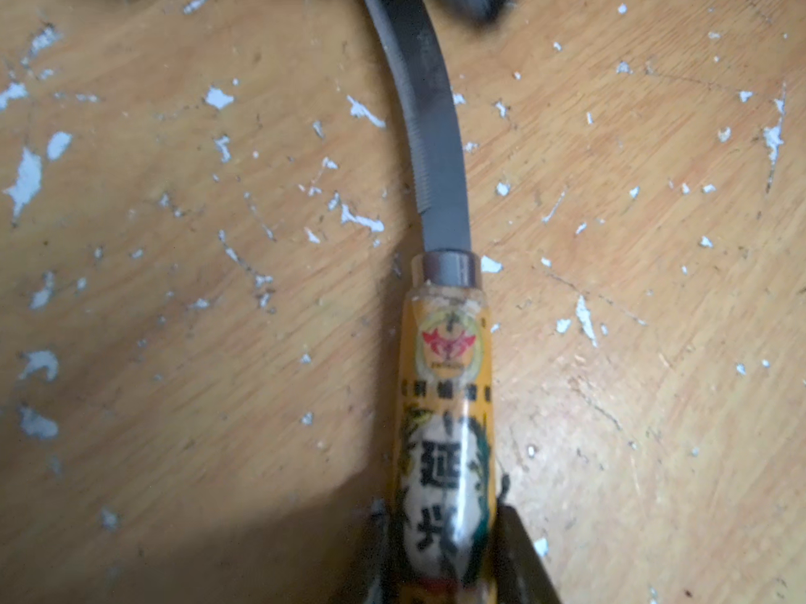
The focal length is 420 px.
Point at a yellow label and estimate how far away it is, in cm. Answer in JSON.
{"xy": [443, 480], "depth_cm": 7.8}
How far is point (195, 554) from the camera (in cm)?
8.9
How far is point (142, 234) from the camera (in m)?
0.10
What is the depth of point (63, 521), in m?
0.09
